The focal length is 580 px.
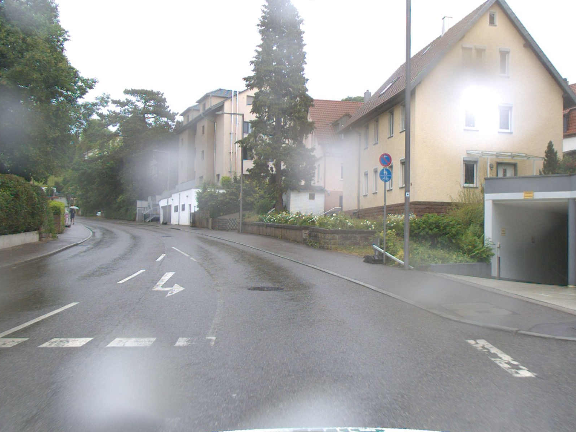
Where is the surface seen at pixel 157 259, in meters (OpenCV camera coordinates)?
(-4.55, 1.45, 20.49)

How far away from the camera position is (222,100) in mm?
68001

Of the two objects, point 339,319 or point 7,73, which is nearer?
point 339,319

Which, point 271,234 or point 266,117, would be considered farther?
point 266,117

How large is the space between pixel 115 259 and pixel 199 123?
50.8 m

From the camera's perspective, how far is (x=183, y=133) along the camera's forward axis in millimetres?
77083

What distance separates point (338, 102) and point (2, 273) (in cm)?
4108

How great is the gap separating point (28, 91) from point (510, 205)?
20.2 meters

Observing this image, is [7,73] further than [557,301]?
Yes

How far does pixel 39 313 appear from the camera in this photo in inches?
377

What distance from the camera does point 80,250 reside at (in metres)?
25.6

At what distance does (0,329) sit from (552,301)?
29.3ft

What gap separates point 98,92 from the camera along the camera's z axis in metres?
33.1

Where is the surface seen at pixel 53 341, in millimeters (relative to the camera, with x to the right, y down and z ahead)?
(-2849, 1454, 7169)

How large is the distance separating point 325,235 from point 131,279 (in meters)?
11.9

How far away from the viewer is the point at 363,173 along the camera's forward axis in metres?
38.0

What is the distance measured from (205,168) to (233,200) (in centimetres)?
1744

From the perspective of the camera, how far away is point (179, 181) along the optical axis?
3100 inches

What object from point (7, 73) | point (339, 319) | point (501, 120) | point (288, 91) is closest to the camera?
point (339, 319)

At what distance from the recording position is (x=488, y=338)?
731 cm

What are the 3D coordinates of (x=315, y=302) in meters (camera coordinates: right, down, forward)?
(0.51, 1.50, 10.60)

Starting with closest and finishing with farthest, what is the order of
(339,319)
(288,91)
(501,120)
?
1. (339,319)
2. (501,120)
3. (288,91)

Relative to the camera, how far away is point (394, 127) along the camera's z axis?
107ft
